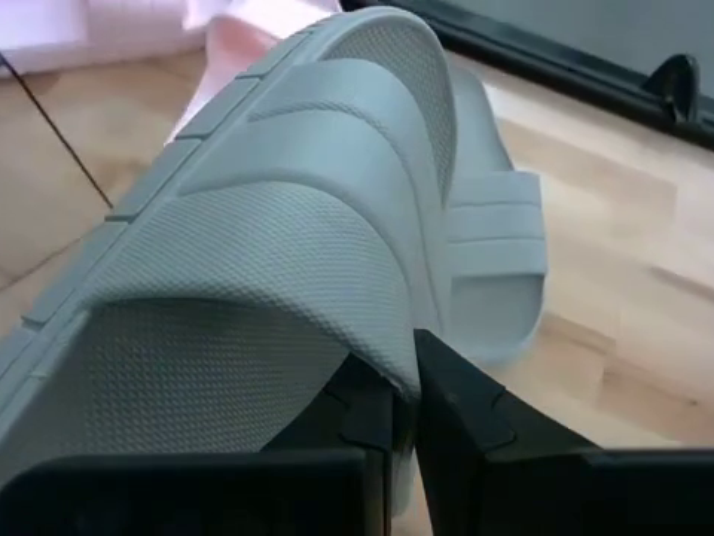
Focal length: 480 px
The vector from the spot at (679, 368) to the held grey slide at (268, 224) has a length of 15 inches.
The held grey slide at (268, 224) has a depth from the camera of 3 inches.
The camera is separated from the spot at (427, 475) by 3 inches.
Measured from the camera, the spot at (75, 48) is 16 inches away.
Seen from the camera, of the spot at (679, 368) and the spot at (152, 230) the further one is the spot at (679, 368).
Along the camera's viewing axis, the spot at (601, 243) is 15 inches out.
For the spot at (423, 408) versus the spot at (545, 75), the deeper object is the spot at (545, 75).
